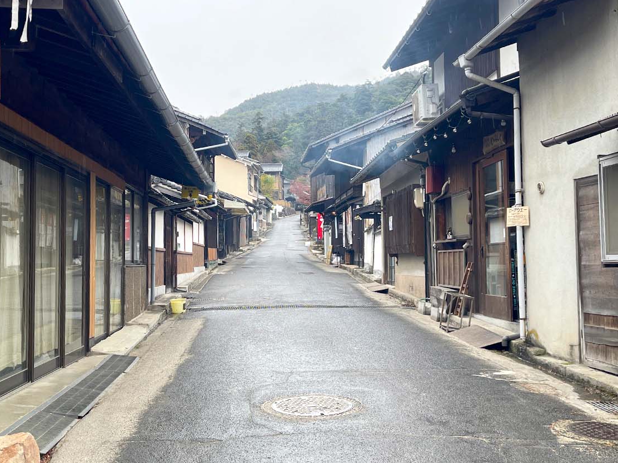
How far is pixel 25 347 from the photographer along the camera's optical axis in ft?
24.7

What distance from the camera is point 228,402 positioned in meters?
7.28

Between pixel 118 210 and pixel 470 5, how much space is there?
31.7ft

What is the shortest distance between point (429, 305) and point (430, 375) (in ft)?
22.5

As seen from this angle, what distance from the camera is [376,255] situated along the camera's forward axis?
26832 mm

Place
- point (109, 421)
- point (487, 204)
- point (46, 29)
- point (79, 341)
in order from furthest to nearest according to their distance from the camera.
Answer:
point (487, 204) > point (79, 341) > point (109, 421) > point (46, 29)

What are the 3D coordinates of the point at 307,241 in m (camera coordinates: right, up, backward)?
(-0.18, -0.97, -61.82)

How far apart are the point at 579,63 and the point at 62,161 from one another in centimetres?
738

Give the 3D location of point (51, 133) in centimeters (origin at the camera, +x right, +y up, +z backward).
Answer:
(-340, 130, -796)

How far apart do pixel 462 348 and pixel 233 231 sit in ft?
121

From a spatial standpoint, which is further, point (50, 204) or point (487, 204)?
point (487, 204)

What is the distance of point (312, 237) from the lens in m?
63.6

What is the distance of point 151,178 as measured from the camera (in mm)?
17924

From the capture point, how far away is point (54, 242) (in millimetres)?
8457

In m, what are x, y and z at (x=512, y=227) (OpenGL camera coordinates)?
(3.65, 0.08, -11.35)

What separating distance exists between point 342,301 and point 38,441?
41.9 feet

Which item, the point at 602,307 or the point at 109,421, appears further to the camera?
the point at 602,307

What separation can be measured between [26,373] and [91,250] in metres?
3.19

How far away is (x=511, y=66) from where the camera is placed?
12606 millimetres

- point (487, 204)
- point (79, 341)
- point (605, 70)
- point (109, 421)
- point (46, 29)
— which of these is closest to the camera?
point (46, 29)

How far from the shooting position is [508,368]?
9.32 metres

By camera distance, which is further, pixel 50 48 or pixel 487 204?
pixel 487 204

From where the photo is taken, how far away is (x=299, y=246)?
2150 inches
